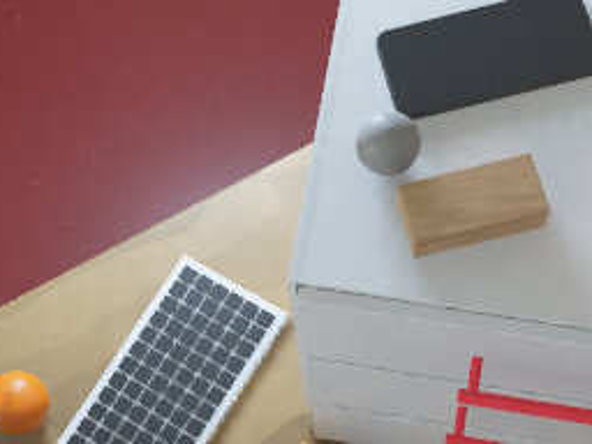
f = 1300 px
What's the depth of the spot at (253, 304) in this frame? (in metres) 1.33 metres
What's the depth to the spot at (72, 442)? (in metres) 1.29 metres
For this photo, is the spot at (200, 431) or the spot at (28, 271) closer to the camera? The spot at (200, 431)
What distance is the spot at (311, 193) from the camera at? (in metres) 0.92 metres
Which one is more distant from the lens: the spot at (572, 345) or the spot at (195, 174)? The spot at (195, 174)
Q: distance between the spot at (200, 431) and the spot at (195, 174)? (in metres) 0.93 metres
